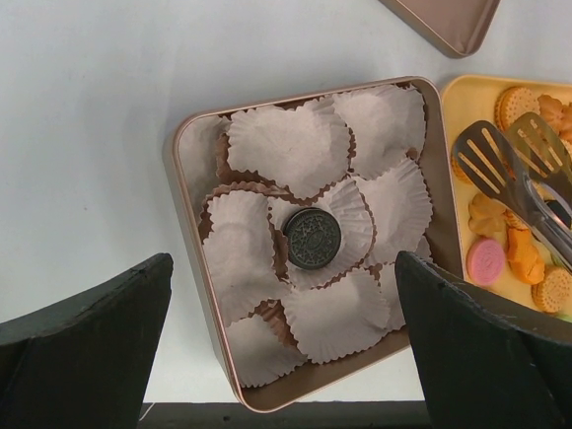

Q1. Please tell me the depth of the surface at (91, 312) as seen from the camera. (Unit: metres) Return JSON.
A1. {"result_m": 0.089}

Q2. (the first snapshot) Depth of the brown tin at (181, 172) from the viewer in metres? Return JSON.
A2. {"result_m": 0.201}

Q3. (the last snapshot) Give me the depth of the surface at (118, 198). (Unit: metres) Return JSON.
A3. {"result_m": 0.243}

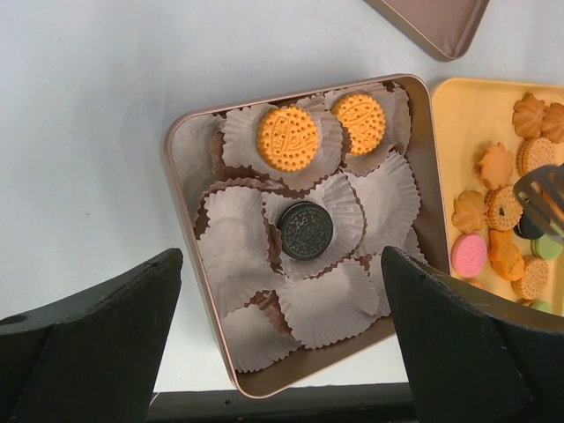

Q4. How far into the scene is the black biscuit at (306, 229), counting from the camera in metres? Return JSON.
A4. {"result_m": 0.262}

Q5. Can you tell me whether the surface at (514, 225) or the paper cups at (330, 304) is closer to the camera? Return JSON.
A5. {"result": "paper cups at (330, 304)"}

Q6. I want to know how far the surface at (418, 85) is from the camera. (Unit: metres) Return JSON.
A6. {"result_m": 0.240}

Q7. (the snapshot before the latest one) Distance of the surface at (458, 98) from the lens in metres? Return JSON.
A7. {"result_m": 0.337}

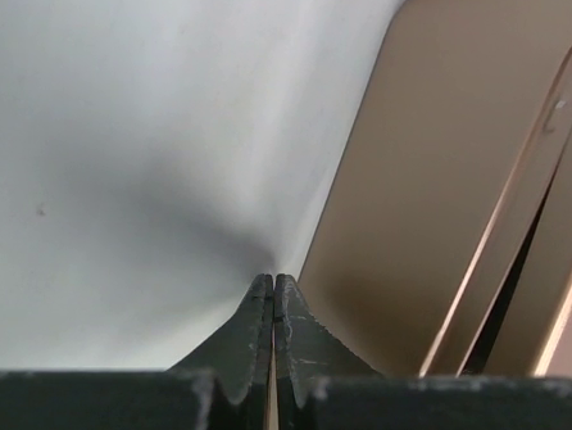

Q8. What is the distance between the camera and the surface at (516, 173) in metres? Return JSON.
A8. {"result_m": 0.114}

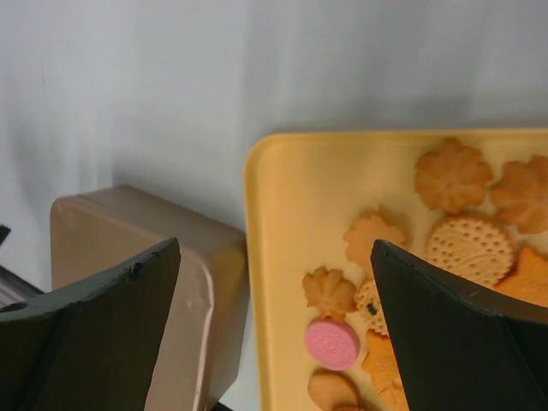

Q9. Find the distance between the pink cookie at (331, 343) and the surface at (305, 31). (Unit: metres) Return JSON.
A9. {"result_m": 0.237}

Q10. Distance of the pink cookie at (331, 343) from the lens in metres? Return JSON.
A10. {"result_m": 0.270}

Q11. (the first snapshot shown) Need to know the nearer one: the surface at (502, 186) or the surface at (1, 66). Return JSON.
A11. {"result": "surface at (1, 66)"}

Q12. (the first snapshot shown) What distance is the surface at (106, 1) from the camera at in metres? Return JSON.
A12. {"result_m": 0.229}

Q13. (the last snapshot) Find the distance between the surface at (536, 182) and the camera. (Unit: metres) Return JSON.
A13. {"result_m": 0.175}

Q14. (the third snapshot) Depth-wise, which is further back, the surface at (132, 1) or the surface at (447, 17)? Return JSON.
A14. {"result": "surface at (447, 17)"}

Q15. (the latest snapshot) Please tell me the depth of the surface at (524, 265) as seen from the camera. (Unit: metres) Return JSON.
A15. {"result_m": 0.188}

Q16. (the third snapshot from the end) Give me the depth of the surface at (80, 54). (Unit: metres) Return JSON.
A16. {"result_m": 0.209}

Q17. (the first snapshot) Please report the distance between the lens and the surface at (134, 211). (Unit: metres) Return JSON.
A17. {"result_m": 0.247}

